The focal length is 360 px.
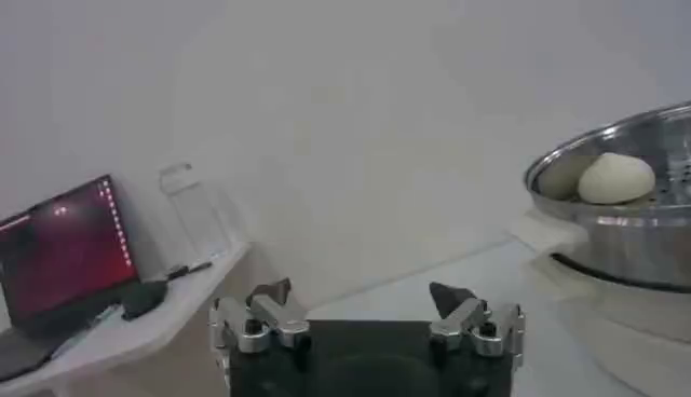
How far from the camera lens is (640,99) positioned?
647 millimetres

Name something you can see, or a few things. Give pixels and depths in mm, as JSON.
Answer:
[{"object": "steamer", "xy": [625, 233], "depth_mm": 286}]

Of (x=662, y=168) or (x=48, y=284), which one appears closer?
(x=662, y=168)

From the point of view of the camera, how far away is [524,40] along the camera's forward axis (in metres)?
0.638

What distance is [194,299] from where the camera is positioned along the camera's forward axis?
22.32 inches

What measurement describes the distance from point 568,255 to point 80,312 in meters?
0.857

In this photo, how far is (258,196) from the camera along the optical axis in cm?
77.8

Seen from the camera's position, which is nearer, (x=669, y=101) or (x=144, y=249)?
(x=669, y=101)

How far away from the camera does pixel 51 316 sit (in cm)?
77.2

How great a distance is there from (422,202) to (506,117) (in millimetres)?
230

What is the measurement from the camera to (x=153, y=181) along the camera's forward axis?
0.797 meters

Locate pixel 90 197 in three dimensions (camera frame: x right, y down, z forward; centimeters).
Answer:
(-57.3, -0.2, 80.0)

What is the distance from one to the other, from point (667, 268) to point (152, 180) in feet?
2.827

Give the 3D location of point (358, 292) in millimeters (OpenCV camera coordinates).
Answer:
(36, 212, 805)

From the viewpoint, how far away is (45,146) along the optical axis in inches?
31.60

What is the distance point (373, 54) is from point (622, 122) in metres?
0.412

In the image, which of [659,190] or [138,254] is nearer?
[659,190]

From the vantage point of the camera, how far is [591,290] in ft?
1.129
